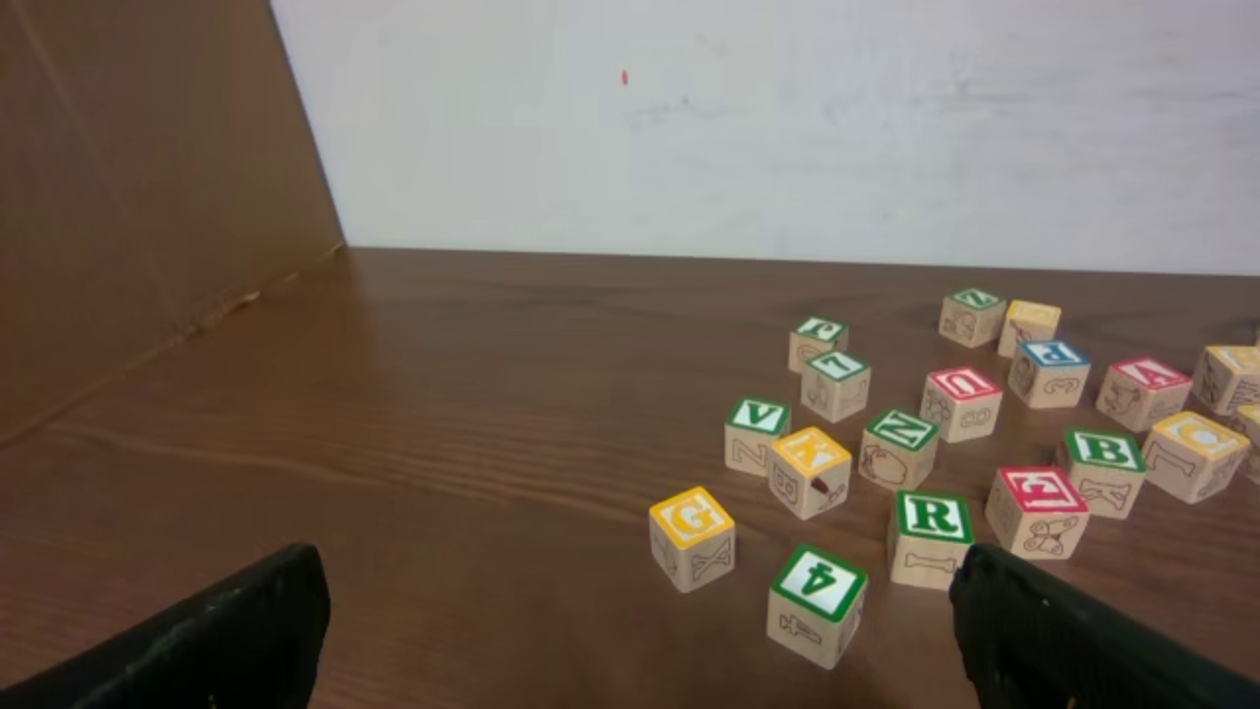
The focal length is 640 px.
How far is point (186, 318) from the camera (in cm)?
56.6
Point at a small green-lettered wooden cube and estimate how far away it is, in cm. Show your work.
Location: (930, 524)
Endpoints: (927, 587), (934, 493)
Size in pixels = sqrt((934 - 927)**2 + (587 - 493)**2) = 94 px
Real size ~ 4.2 cm
Distance = focal length * real size / size in pixels = 640 * 4.2 / 94 = 28.6 cm
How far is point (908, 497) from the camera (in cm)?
29.3
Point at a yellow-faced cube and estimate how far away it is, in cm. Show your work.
Location: (812, 461)
Endpoints: (770, 490), (848, 453)
Size in pixels = sqrt((848 - 770)**2 + (490 - 453)**2) = 86 px
Real size ~ 4.5 cm
Distance = focal length * real size / size in pixels = 640 * 4.5 / 86 = 33.5 cm
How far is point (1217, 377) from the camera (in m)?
0.37
